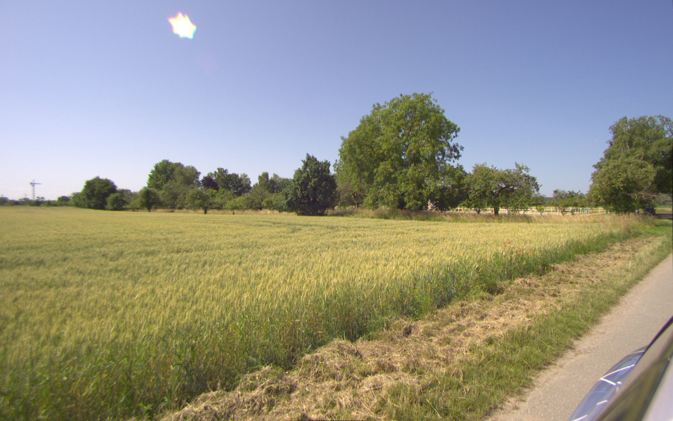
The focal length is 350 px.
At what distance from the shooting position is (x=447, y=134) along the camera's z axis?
40.5 metres

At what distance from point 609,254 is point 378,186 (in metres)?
31.0

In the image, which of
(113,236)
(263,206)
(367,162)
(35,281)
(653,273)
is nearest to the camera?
(35,281)

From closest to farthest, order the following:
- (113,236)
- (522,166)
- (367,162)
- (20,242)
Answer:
(20,242) → (113,236) → (522,166) → (367,162)

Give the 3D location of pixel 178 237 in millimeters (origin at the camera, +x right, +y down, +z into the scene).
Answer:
(-6620, 1281, 15014)

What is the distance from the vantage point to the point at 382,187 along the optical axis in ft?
131

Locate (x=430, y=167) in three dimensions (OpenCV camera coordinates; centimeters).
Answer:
(1109, -416, 3896)

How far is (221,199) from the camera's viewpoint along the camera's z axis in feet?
217

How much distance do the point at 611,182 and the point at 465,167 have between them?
1446cm

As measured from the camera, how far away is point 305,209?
43.7 meters

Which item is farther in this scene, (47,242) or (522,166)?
(522,166)

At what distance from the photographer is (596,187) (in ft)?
99.2

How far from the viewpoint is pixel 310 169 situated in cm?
4297

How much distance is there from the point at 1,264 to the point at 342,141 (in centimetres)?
3700

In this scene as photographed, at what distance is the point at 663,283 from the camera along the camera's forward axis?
7.11 meters

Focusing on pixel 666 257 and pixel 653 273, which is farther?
pixel 666 257

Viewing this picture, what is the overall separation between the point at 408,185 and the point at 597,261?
92.7ft

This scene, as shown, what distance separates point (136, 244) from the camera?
38.8ft

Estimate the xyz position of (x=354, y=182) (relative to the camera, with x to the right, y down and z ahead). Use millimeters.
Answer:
(2845, -2942, 44458)

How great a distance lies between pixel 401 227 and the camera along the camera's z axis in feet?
65.7

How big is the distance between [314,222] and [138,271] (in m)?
18.5

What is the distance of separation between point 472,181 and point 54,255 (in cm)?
3388
